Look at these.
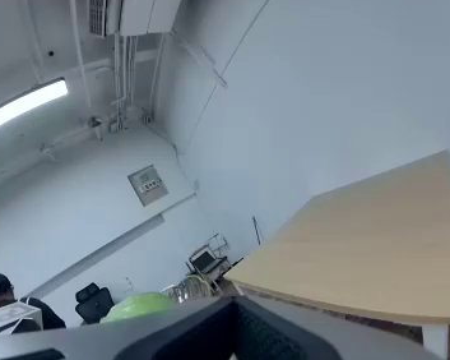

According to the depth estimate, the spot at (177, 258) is 2.63 m from the camera.
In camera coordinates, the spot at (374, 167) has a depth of 0.99 m.
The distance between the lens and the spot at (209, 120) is 2.05 m.
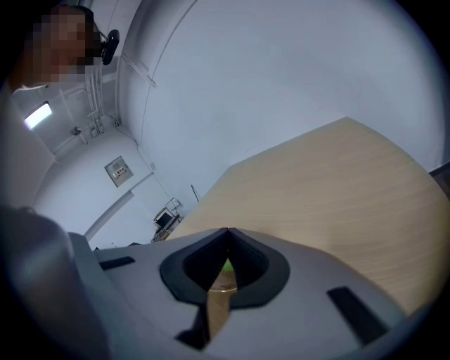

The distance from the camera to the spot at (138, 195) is 1.80 m.
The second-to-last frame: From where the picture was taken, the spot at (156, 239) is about 2.60 m away.
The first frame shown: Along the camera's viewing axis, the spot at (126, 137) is 2.85 m out.
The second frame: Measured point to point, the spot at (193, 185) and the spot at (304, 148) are 1.51 m apart.
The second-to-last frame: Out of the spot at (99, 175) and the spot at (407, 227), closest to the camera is the spot at (407, 227).
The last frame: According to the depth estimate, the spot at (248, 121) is 0.68 m from the camera.
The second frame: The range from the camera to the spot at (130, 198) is 1.70 m.
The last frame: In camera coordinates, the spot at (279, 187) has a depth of 0.33 m.
